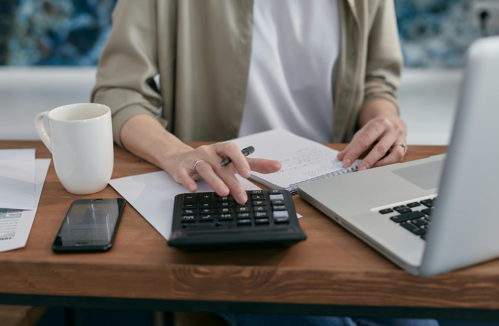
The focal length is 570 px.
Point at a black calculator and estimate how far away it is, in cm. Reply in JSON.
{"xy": [234, 220], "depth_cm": 60.5}
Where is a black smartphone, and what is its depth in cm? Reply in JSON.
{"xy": [90, 225], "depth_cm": 63.0}
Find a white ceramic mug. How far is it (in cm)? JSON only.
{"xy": [79, 144], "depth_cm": 67.7}
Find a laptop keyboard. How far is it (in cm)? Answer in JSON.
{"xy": [413, 216], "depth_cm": 61.2}
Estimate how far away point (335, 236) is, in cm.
62.1
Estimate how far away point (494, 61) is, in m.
0.456
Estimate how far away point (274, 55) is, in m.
1.111
